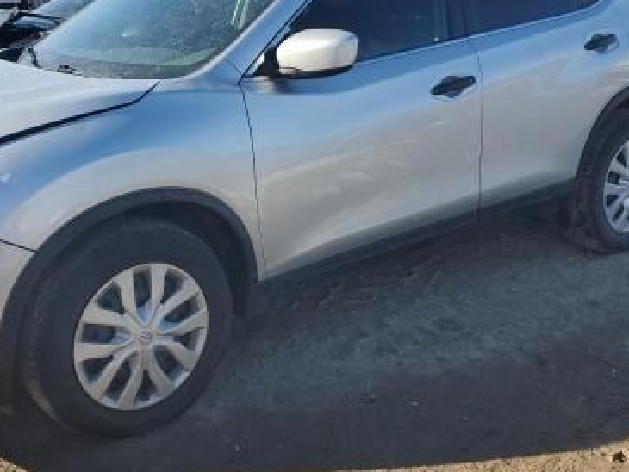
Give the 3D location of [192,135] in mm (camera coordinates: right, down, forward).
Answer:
(-432, -356, 3051)

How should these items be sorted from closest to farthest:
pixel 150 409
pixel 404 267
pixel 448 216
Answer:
1. pixel 150 409
2. pixel 448 216
3. pixel 404 267

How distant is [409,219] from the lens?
3828mm

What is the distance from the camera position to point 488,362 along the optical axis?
12.6 feet

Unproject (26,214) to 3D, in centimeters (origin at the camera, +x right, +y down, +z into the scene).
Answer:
(-90, -7, 267)

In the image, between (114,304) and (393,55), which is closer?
(114,304)

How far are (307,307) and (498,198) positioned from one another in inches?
41.3

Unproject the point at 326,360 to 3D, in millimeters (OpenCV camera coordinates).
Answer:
(49, 536, 3803)

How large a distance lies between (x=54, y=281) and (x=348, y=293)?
195 cm

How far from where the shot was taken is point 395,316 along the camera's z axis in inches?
166

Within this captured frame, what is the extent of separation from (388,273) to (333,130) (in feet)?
4.76

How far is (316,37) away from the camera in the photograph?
322cm

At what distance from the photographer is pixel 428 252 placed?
497cm

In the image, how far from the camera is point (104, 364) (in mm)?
2995

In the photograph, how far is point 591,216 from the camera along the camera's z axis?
15.6ft

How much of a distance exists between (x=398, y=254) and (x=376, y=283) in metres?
0.63

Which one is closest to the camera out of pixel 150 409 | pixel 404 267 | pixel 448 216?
pixel 150 409

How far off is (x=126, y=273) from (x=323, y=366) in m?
1.14

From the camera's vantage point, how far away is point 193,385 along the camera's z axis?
3.27m

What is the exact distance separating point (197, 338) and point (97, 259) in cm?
55

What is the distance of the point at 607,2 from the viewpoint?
460 centimetres

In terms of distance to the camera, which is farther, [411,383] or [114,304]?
[411,383]

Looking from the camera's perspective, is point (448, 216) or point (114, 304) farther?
point (448, 216)
